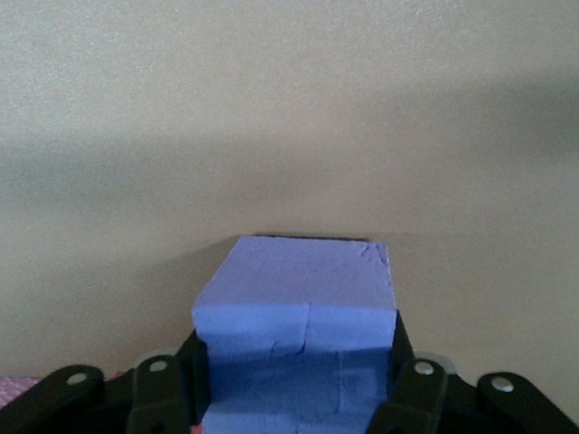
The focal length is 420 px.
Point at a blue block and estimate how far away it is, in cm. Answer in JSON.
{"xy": [294, 317], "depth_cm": 12.7}
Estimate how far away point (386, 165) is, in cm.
18.1
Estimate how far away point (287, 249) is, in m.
0.169
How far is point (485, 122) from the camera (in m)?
0.178
